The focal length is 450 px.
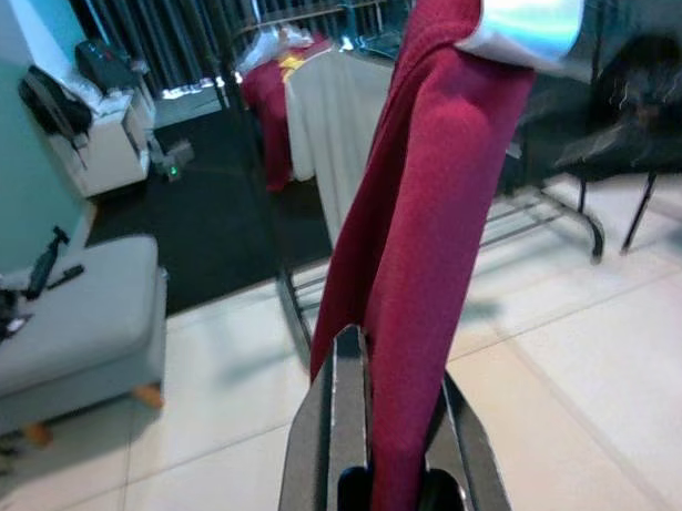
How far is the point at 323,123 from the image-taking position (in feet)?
4.01

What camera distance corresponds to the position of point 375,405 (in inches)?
2.82

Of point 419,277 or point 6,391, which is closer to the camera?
point 419,277

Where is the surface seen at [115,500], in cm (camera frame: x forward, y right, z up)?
(108.3, -54.6, -59.5)

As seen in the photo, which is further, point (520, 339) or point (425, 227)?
point (520, 339)

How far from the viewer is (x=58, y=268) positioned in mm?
1350

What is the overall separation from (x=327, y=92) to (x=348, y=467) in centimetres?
118.6

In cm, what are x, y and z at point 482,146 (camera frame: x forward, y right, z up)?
(7.4, 2.3, 1.8)

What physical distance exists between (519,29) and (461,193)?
0.03 metres

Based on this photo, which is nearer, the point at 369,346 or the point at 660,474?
the point at 369,346

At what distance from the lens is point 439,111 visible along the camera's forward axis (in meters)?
0.08

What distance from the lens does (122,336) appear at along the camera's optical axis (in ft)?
3.50

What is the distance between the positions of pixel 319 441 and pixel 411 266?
0.03m

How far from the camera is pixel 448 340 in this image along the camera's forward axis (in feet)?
0.24

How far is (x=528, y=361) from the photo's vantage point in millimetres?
1232

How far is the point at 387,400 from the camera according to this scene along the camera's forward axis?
7.1 centimetres

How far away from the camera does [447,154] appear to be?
75 mm

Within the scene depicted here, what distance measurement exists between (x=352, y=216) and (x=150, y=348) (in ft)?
3.89

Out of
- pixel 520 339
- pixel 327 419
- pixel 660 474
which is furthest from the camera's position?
pixel 520 339

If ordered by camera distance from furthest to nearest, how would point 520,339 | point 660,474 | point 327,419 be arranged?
point 520,339, point 660,474, point 327,419

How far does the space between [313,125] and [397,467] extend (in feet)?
4.04

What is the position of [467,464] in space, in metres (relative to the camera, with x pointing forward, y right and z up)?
(0.065, 0.018, -0.031)
